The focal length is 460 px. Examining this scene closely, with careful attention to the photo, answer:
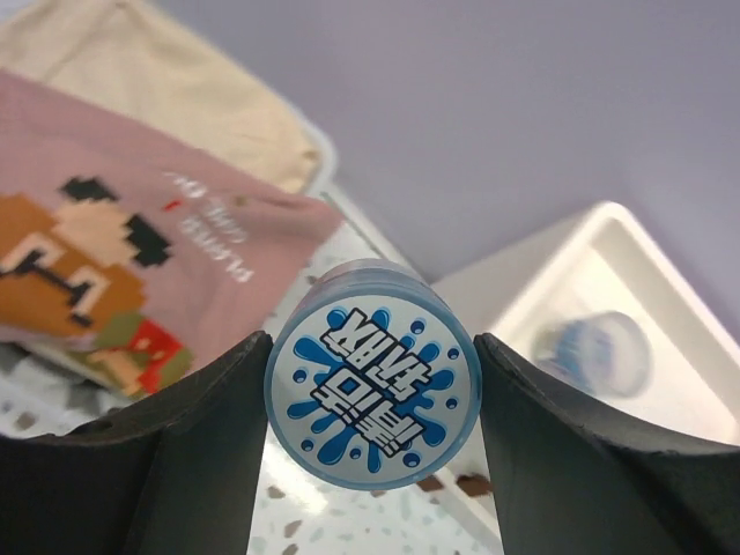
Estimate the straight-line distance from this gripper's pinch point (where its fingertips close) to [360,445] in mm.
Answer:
36

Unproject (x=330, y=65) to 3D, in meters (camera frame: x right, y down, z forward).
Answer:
(-0.051, -0.229, 0.472)

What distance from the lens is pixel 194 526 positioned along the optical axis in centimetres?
7.9

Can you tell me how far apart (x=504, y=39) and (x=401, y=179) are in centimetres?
20.1

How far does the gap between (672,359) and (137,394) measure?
45.0 cm

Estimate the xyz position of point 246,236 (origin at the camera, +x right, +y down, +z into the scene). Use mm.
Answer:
(-110, -40, 377)

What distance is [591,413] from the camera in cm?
8.0

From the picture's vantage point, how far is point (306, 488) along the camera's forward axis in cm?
48.4

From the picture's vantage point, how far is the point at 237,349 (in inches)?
4.83

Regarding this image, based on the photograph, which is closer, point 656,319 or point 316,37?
point 656,319

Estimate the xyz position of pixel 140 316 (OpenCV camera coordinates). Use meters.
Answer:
(-0.171, 0.023, 0.324)

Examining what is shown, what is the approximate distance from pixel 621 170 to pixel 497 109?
11.2 cm

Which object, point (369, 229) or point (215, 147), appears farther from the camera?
point (369, 229)

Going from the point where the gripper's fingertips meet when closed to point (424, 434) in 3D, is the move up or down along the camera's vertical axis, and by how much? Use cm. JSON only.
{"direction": "down", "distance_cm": 2.3}

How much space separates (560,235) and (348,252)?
267mm

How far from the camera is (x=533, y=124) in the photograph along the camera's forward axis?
37.5 cm

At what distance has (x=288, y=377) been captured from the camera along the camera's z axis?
120 mm

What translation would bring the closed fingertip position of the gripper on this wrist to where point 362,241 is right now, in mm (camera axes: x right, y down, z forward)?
(-20, -73, 432)

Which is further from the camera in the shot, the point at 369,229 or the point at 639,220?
the point at 369,229

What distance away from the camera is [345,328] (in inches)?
4.58

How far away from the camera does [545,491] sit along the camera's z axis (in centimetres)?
8.2

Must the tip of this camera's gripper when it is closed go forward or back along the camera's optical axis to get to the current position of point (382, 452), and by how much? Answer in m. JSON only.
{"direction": "back", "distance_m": 0.023}

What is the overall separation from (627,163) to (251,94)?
339mm

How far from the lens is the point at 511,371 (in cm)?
10.5

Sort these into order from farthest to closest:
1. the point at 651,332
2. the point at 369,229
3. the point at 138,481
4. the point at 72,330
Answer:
1. the point at 369,229
2. the point at 651,332
3. the point at 72,330
4. the point at 138,481

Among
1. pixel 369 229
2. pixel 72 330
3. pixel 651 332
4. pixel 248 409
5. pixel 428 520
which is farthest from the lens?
pixel 369 229

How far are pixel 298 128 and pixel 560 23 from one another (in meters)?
0.248
